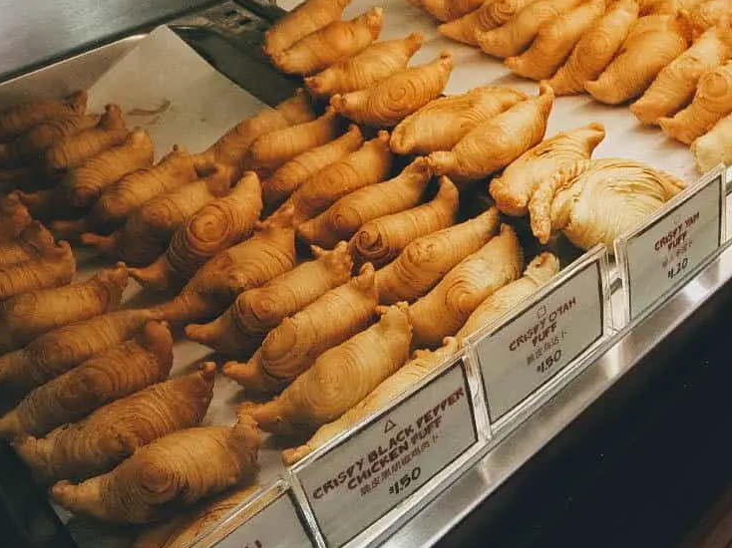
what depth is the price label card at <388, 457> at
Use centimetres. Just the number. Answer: 55.5
